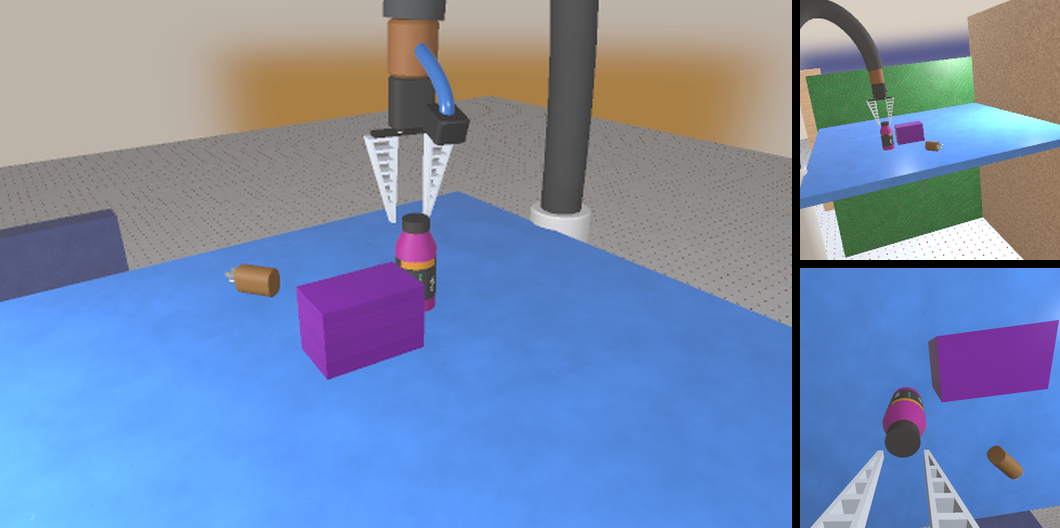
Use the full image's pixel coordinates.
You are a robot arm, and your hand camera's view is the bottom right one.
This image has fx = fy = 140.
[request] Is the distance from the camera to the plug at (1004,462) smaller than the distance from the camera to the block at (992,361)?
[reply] no
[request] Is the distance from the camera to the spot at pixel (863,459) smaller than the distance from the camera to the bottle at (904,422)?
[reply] no
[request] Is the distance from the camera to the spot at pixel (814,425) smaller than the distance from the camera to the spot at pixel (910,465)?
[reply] yes
